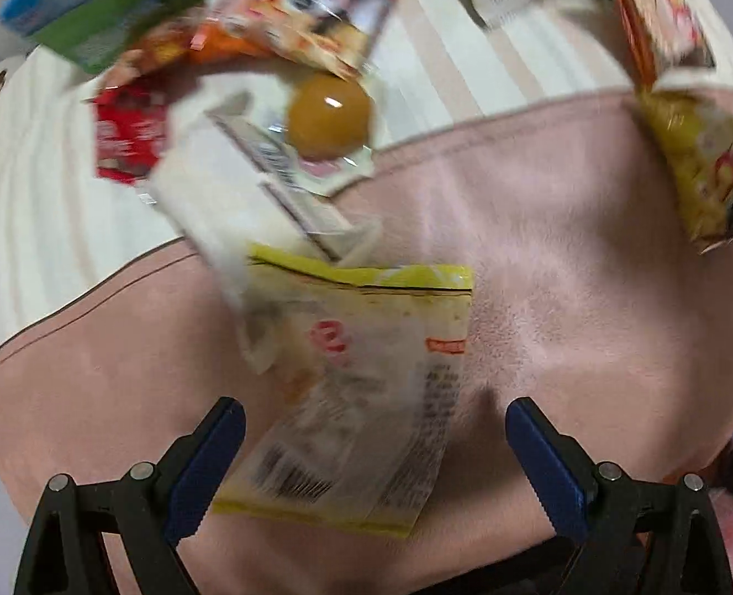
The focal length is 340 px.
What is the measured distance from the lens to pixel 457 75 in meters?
0.107

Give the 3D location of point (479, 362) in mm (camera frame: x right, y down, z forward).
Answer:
(42, 24, 121)

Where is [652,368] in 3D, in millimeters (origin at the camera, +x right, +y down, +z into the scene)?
(124, 31, 106)

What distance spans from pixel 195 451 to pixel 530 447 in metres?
0.095

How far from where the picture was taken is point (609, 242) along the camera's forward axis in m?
0.106

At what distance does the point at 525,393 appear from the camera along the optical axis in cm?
11.9

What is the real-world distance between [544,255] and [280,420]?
0.120m

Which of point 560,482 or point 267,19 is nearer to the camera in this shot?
point 560,482

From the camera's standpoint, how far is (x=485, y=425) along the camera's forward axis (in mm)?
123

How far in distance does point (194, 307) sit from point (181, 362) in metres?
0.026

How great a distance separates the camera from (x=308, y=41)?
4.04 inches

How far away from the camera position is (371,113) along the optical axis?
0.369 feet

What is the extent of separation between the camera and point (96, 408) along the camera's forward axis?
134 millimetres

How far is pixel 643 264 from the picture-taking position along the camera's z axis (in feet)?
0.341

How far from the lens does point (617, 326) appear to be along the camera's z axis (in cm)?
10.9

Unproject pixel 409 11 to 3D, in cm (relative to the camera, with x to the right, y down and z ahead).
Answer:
(1.8, -12.2, 10.6)

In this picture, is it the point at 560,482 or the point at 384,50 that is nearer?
the point at 560,482

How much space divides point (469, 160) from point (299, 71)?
8.0 cm

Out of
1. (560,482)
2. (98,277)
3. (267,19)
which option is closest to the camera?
(560,482)

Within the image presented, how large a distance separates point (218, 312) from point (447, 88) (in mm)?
125

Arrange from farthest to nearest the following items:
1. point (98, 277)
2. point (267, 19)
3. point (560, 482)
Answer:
point (98, 277) → point (267, 19) → point (560, 482)

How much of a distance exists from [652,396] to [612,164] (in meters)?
0.102

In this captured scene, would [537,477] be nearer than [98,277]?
Yes
